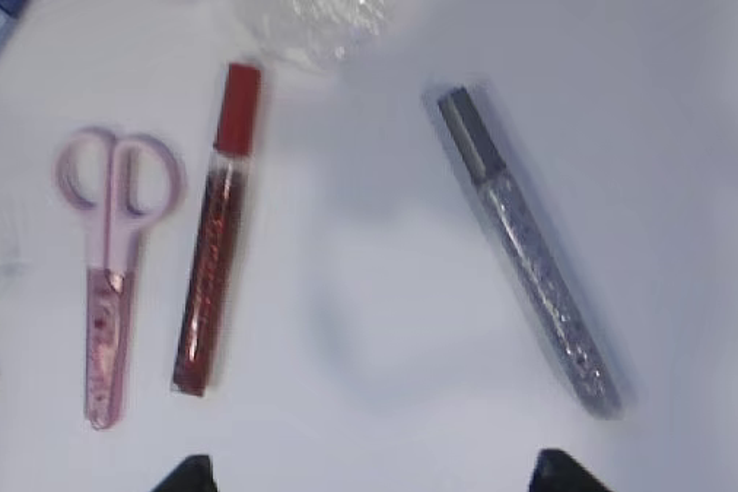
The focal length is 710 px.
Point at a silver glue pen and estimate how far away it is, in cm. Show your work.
Location: (503, 203)
Edges: (449, 93), (609, 418)
Apparent size = sqrt((609 - 449)**2 + (418 - 93)**2) = 362 px
True size ~ 13.1 cm
Depth = focal length * true size / apparent size = 710 * 13.1 / 362 = 25.7 cm
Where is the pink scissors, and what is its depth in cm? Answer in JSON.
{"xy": [114, 222], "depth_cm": 29.3}
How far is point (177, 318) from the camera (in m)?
0.301
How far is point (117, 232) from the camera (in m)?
0.294
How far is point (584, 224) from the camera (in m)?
0.263
